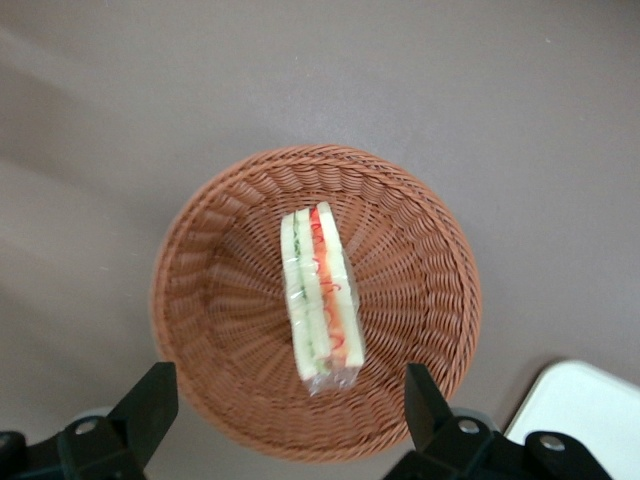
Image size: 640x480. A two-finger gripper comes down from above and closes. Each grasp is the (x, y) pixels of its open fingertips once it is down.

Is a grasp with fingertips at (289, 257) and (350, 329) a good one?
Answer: No

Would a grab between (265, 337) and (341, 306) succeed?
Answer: No

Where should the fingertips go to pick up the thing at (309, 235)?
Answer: [[274, 306], [365, 283]]

